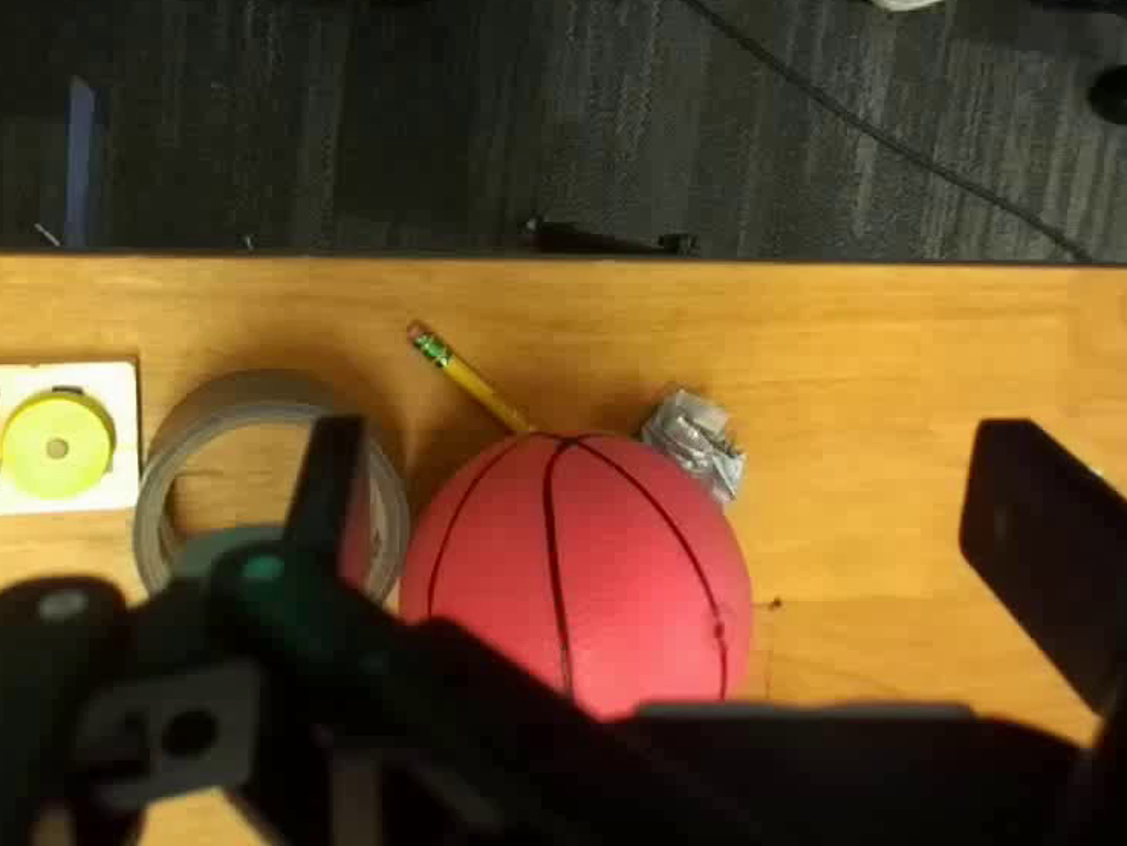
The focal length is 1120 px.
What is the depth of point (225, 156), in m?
1.260
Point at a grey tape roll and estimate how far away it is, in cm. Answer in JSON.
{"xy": [248, 400], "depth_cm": 37.6}
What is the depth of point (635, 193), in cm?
136.7
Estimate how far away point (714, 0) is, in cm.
134.8
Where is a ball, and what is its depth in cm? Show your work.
Position in the image: (574, 557)
Edges: (442, 488), (748, 645)
Span in pixels = √((748 − 442)² + (645 − 488)²) = 344 px
Physical span ≈ 10.8 cm
Depth = focal length × physical span ÷ span in pixels = 1120 × 10.8 ÷ 344 = 35.2 cm
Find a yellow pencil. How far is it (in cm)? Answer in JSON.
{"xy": [431, 346], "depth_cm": 41.9}
